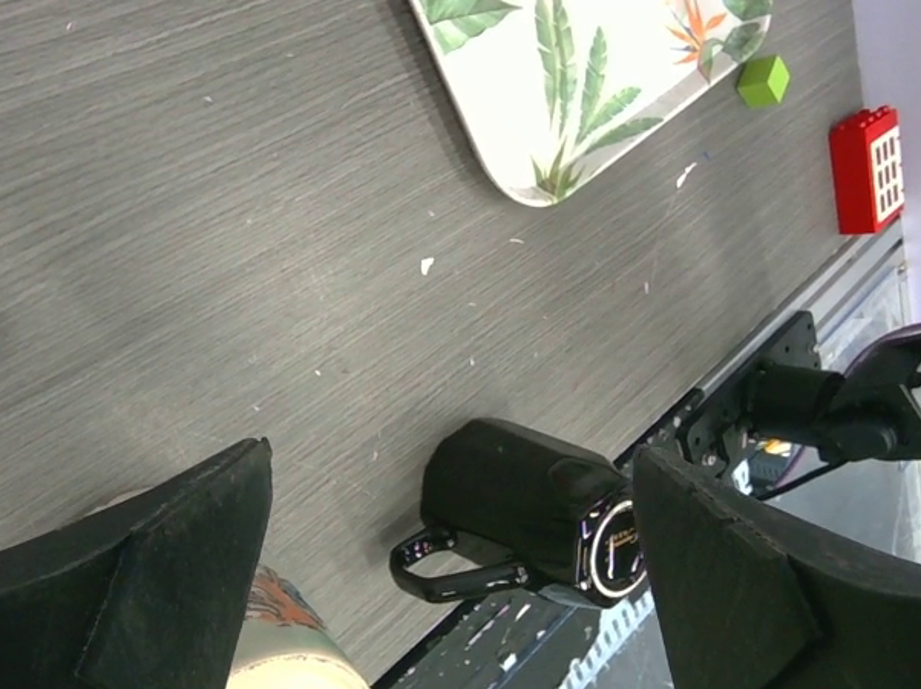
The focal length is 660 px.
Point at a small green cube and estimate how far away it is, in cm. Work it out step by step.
Position in the image: (763, 80)
Opposite edges: (736, 81), (789, 81)
Size in pixels = 789 - 736 = 53 px
Real size ≈ 4.0 cm
Distance from the camera = focal length × real size / size in pixels = 660 × 4.0 / 53 = 49.8 cm
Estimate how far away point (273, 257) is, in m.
0.306
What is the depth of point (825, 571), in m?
0.074
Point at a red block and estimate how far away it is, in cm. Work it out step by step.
Position in the image: (869, 166)
Opposite edges: (861, 109), (871, 233)
Size in pixels = √((871 - 861)² + (233 - 109)²) = 124 px
Real size ≈ 11.0 cm
Distance from the camera = focal length × real size / size in pixels = 660 × 11.0 / 124 = 58.5 cm
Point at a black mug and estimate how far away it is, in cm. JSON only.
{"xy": [524, 506], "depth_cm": 31.6}
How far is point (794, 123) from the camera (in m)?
0.552
